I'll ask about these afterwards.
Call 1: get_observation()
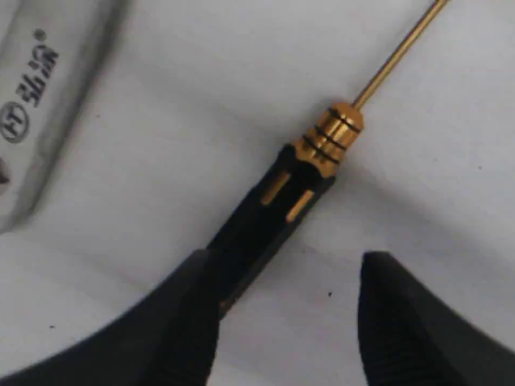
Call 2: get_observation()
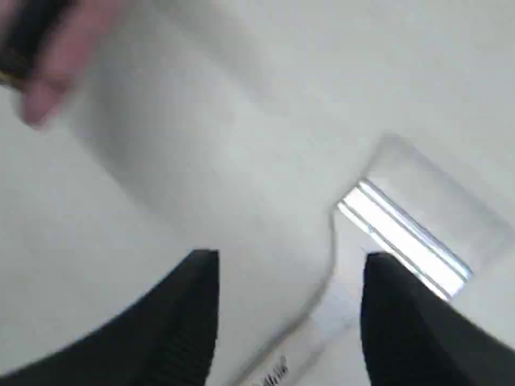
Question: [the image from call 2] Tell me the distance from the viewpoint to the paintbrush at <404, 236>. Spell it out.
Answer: Thirty-two centimetres

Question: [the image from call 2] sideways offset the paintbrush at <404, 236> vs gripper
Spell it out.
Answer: Right eight centimetres

